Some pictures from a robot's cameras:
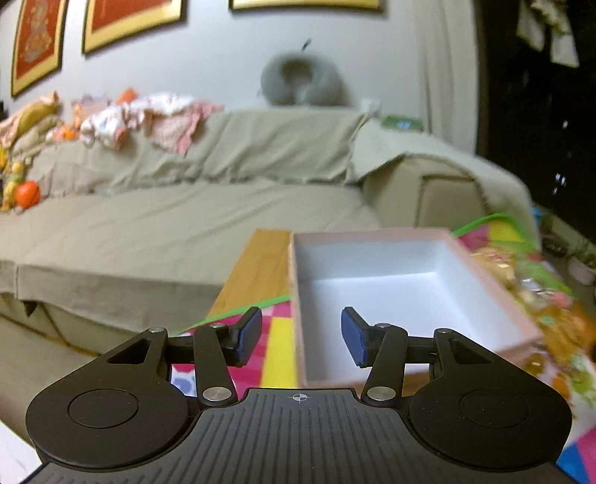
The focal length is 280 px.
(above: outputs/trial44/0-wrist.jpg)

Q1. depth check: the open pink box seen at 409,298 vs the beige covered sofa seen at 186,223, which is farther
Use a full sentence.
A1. Given the open pink box seen at 409,298 and the beige covered sofa seen at 186,223, the farther one from the lens is the beige covered sofa.

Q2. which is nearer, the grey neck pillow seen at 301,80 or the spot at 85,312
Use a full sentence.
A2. Of the grey neck pillow seen at 301,80 and the spot at 85,312, the shallower in depth is the spot at 85,312.

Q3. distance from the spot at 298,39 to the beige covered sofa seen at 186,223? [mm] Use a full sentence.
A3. Measured in 3D, the distance from the spot at 298,39 to the beige covered sofa seen at 186,223 is 933 mm.

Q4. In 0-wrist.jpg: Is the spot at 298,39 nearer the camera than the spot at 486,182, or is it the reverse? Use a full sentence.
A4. Between the spot at 486,182 and the spot at 298,39, the nearer to the camera turns out to be the spot at 486,182.

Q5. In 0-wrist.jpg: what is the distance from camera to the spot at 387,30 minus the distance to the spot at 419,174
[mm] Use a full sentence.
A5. The depth gap between the spot at 419,174 and the farther spot at 387,30 is 495 mm.

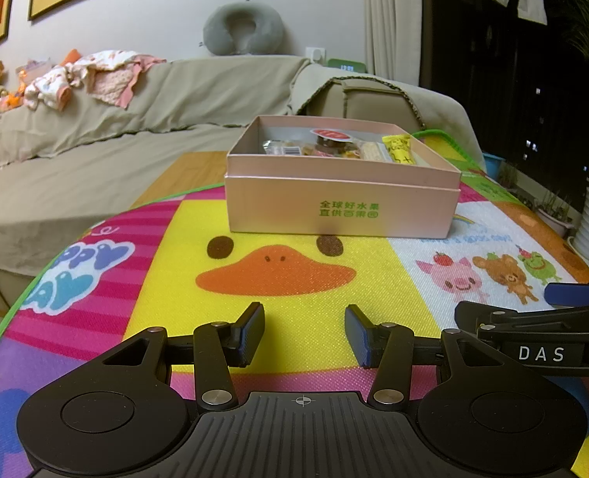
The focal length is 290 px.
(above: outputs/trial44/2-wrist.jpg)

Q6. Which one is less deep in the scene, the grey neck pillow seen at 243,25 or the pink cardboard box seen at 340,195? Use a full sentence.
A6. Between the grey neck pillow seen at 243,25 and the pink cardboard box seen at 340,195, the lens is nearest to the pink cardboard box.

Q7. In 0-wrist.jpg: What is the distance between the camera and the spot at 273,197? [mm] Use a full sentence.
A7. The range from the camera to the spot at 273,197 is 803 mm.

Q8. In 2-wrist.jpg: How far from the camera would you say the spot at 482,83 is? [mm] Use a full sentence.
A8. The camera is separated from the spot at 482,83 by 2271 mm.

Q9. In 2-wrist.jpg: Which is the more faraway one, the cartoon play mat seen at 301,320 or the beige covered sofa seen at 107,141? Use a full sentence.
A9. In terms of distance to the camera, between the cartoon play mat seen at 301,320 and the beige covered sofa seen at 107,141 the larger belongs to the beige covered sofa.

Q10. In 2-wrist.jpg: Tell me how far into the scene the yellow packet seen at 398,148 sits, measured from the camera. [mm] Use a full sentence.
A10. The range from the camera to the yellow packet seen at 398,148 is 302 mm.

